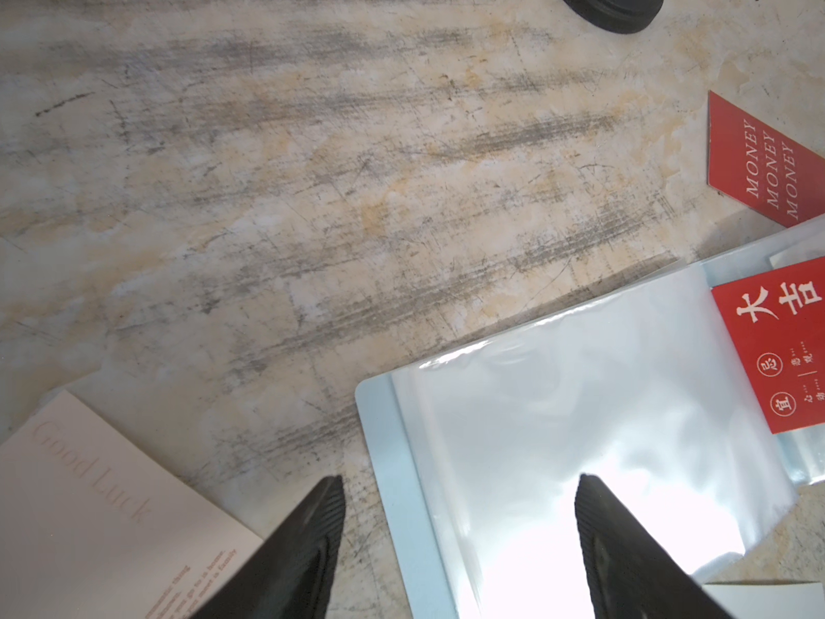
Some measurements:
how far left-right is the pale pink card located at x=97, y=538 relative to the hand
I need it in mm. left 128 millimetres
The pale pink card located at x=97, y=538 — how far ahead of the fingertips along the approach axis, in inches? 0.4 inches
